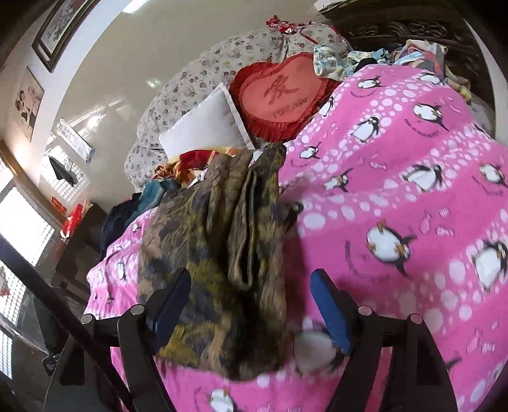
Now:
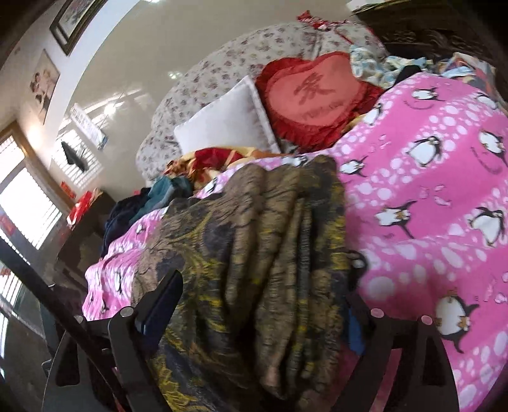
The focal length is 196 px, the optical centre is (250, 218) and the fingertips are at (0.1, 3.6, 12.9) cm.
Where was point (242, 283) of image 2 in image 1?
[215, 219]
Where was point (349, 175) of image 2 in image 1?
[307, 159]
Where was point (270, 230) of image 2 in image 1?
[232, 188]
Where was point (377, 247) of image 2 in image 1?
[313, 198]
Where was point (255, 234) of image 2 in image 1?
[222, 191]
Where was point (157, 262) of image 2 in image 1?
[159, 231]
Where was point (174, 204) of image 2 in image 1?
[167, 195]
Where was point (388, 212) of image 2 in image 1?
[332, 180]
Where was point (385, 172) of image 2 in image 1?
[334, 152]
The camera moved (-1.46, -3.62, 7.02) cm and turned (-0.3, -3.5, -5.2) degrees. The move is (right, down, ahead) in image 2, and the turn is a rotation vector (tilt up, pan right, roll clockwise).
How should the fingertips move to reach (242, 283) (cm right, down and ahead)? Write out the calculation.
Match in image 1: (215, 219)
Lens distortion: small
Corrected for the turn = (215, 219) rotated by (0.3, 3.5, 5.2) degrees = (227, 215)
Shift in y = 215 − 283 = -68 px
Pixels from centre = 215 − 218 = -3 px
Depth = (focal length × move down − pixels from centre × move ahead) ÷ shift = (196 × (-3.62) − (-3) × 7.02) ÷ (-68) = (-709.52 − (-21.06)) ÷ (-68) = -688.46 ÷ (-68) = 10.1 cm
Right of the camera ≈ -0.5 cm
Down from the camera ≈ 3.5 cm
Offset = (right, down, depth) − fingertips = (-0.5, 3.5, 10.1) − (0.1, 3.6, 12.9) = (-0.6, -0.1, -2.8) cm
Between the fingers? maybe
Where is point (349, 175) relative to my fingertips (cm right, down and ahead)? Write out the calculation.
Match in image 1: (307, 159)
Lens distortion: too large to triangulate
Depth by eye ≈ 26.8 cm
Right of the camera ≈ 15.2 cm
Down from the camera ≈ -6.7 cm
Offset = (right, down, depth) − fingertips = (15.2, -6.7, 26.8) − (0.1, 3.6, 12.9) = (15.1, -10.3, 13.9) cm
Between the fingers? no
